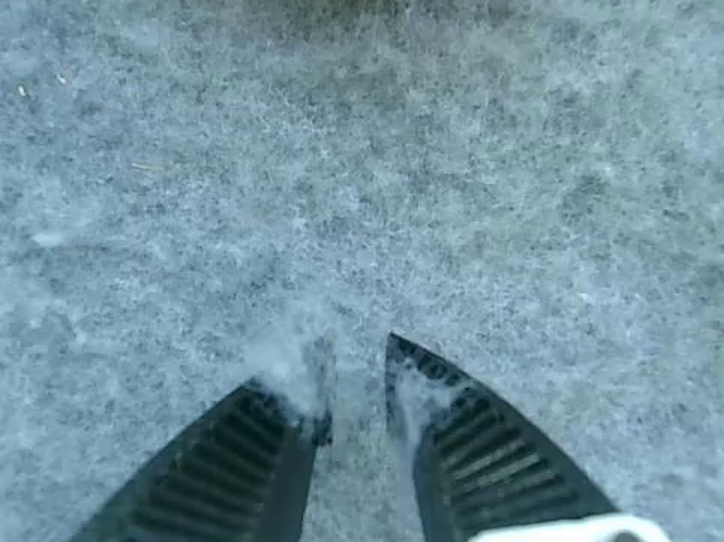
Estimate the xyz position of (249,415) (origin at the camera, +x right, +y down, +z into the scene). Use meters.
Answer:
(-0.018, 0.024, 0.111)

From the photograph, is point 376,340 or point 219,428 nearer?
point 219,428

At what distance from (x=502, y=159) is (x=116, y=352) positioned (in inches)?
3.33

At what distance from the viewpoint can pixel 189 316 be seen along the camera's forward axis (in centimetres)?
13.4

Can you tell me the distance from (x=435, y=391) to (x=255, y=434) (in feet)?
0.096

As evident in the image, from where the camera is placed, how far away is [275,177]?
13.3 cm

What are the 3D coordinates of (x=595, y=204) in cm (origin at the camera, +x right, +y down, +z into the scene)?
(4.4, -1.3, 12.7)

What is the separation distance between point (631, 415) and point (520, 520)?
0.172 feet

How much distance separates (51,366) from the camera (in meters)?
0.136

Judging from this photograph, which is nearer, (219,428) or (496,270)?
(219,428)

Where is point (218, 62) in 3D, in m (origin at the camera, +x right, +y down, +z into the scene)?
(-0.029, -0.042, 0.135)

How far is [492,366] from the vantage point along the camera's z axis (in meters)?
0.128

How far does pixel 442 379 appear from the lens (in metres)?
0.110

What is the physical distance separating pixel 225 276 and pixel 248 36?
1.88 inches

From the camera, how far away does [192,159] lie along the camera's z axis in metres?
0.135

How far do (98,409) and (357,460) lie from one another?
52 millimetres

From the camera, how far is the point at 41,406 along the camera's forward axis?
0.448 feet

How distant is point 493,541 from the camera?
75mm

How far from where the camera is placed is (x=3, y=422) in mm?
137

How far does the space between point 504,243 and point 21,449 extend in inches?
4.07
